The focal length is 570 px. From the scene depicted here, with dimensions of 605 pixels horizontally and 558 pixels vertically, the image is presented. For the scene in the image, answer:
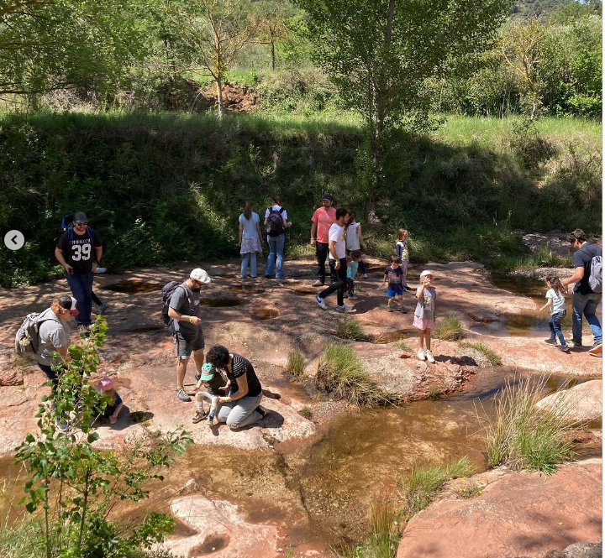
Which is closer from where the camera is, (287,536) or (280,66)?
(287,536)

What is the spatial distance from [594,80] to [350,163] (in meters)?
12.7

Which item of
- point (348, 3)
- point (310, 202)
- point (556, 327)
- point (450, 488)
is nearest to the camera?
point (450, 488)

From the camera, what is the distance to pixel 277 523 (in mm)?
4953

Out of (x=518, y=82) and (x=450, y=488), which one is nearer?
(x=450, y=488)

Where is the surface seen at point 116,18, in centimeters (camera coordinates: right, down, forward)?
(-413, -579, 1274)

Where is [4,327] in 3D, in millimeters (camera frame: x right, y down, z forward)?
(-4645, 760, 8961)

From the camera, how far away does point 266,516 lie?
5039 mm

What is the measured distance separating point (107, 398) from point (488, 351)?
6.19 metres

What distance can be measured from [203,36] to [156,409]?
1586cm

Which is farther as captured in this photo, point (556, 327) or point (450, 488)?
point (556, 327)

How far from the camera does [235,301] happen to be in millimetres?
10688

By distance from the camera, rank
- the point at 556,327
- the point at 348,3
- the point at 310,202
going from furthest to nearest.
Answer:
the point at 310,202, the point at 348,3, the point at 556,327

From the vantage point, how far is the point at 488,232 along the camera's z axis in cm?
1592

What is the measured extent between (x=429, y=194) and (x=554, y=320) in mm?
9671

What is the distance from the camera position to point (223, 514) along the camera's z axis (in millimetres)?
4988

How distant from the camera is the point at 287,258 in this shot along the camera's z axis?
1445 centimetres

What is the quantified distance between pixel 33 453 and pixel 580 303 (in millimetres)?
7461

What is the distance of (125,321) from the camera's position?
935 cm

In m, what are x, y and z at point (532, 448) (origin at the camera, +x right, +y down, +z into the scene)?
(2.19, 1.62, 5.48)

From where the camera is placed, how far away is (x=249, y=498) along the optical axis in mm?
5277

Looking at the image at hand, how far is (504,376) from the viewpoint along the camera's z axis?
25.9 feet

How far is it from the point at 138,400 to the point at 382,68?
10.8m
